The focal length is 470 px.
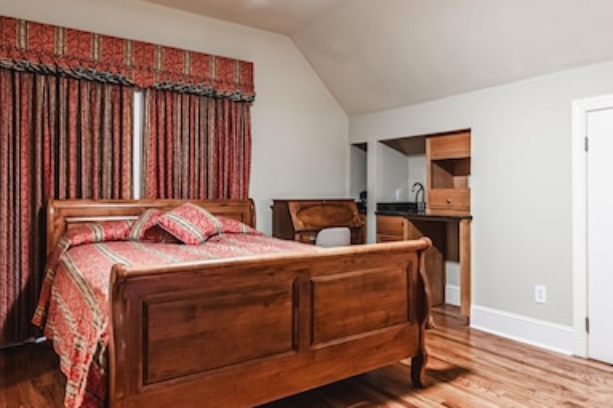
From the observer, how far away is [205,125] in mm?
4333

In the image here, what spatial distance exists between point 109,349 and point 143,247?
1.55 metres

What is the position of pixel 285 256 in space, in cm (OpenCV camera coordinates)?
(-9, 24, 220)

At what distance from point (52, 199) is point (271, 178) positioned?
199 cm

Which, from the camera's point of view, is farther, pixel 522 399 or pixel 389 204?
pixel 389 204

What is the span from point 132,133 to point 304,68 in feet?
6.53

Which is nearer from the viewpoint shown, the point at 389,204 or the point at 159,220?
the point at 159,220

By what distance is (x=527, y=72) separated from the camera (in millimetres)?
3517

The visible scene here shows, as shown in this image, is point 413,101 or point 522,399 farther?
point 413,101

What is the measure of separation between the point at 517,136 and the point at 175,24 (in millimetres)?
3130

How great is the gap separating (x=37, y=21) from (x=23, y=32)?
0.83 ft

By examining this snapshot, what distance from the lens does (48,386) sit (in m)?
2.88

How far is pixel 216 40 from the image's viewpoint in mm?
4496

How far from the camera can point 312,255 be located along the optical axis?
2303mm

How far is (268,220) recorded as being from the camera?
190 inches

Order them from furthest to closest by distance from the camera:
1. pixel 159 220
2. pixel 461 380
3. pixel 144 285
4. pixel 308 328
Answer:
1. pixel 159 220
2. pixel 461 380
3. pixel 308 328
4. pixel 144 285

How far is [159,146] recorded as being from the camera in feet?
13.4

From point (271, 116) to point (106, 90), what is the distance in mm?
1588

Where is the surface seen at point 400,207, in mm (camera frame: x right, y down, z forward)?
(1004, 31, 4881)

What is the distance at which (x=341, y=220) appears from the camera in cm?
492

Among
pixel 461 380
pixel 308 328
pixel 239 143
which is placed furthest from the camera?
pixel 239 143

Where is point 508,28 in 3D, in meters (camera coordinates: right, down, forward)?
(1.47, -1.28, 3.28)

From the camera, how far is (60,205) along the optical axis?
360 centimetres
